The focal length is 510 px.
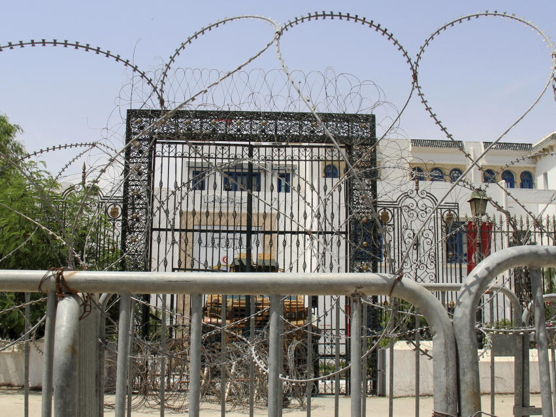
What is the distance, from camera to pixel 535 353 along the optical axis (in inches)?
339

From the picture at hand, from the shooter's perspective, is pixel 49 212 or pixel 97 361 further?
pixel 49 212

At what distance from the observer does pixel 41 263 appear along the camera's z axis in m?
8.06

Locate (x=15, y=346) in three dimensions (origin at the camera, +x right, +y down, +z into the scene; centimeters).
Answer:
(-417, 219, 809)

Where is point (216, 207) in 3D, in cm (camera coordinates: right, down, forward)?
(-167, -3, 1380)

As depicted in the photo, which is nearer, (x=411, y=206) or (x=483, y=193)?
(x=483, y=193)

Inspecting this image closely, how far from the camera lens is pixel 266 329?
548cm

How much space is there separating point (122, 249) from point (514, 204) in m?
20.1

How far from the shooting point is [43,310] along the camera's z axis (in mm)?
7927

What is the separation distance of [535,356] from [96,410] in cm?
819

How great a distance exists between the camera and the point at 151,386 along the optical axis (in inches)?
289

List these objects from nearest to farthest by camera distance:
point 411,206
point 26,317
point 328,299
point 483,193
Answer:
point 26,317
point 483,193
point 411,206
point 328,299

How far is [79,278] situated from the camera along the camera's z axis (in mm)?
2074

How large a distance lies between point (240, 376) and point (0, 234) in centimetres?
439

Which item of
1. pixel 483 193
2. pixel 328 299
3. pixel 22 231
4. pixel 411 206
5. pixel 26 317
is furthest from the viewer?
pixel 328 299

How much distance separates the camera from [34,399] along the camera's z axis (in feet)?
24.1

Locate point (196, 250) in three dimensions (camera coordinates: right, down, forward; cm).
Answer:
(-225, 117, 1407)

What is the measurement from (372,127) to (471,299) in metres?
7.32

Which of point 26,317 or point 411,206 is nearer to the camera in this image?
point 26,317

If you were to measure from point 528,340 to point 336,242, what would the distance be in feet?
25.4

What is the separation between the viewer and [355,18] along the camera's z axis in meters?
2.82

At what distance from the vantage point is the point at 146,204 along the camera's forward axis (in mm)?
8851

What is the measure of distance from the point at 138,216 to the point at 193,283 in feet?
23.1
